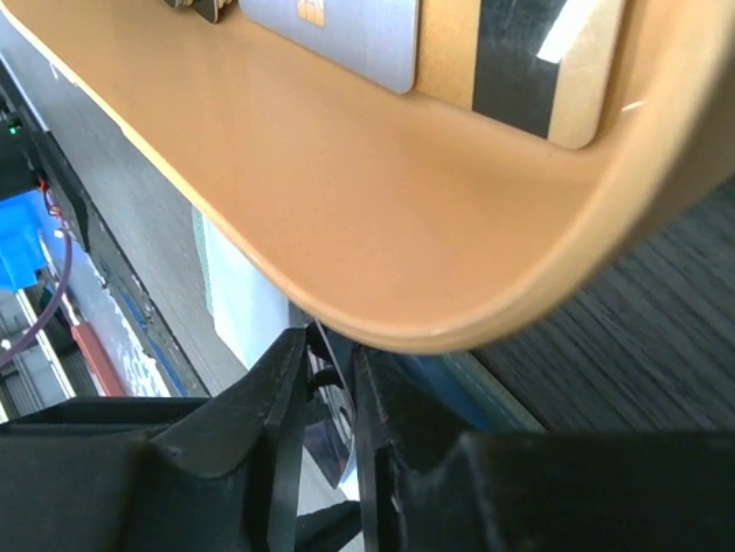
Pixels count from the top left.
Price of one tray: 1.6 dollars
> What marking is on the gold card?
It has a wide dark stripe across it.
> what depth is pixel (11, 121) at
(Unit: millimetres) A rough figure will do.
Depth: 466mm.
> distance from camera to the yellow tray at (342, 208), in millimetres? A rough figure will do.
Roughly 74mm.
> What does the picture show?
A close view from a gripper with black fingers shows an orange tray-like object holding cards, above a grey surface with a blue object and tools off to the left.
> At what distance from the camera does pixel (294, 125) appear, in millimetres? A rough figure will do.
I'd say 91mm.
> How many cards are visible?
Two cards are visible.
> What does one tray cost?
1.6 dollars
